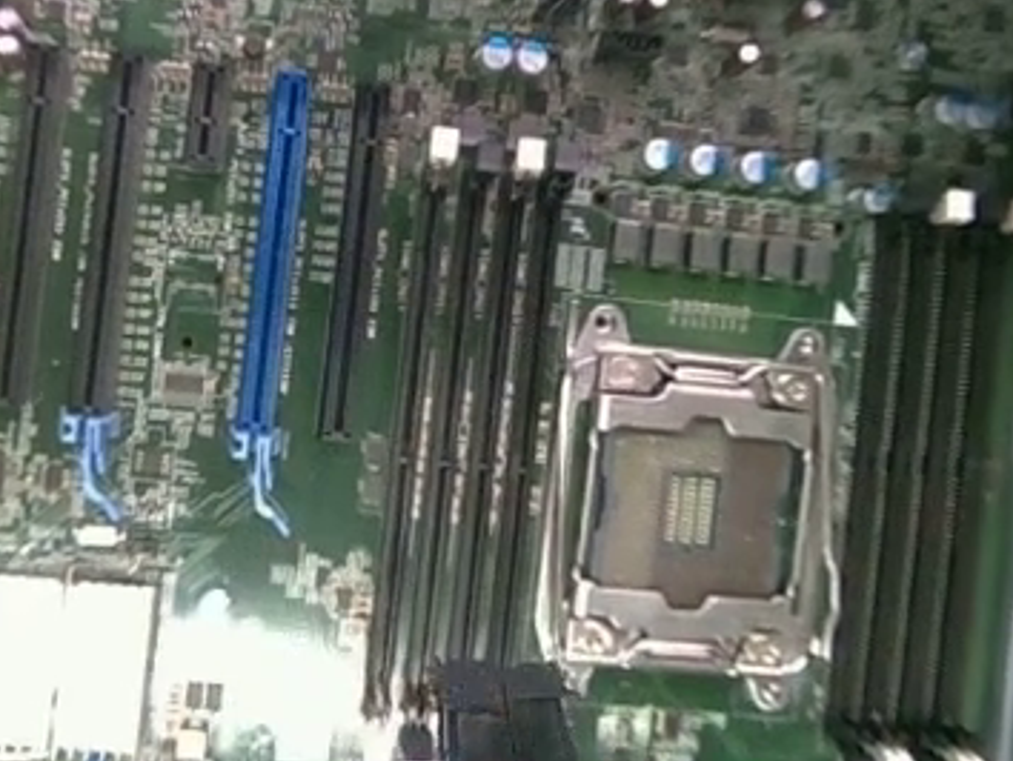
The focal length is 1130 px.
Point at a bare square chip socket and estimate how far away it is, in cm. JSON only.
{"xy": [688, 496], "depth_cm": 29.7}
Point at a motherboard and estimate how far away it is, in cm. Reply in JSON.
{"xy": [344, 310], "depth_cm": 28.8}
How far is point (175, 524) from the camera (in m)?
0.285
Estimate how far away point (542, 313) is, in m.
0.293
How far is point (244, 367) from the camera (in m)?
0.282
